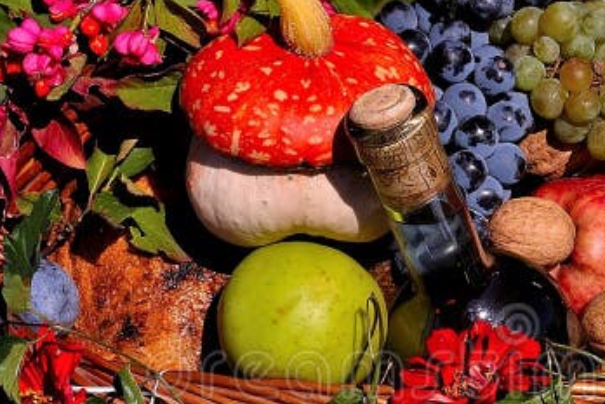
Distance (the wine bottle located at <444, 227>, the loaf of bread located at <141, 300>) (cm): 15.8
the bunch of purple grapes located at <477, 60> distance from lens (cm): 102.2
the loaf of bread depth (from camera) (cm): 100.2
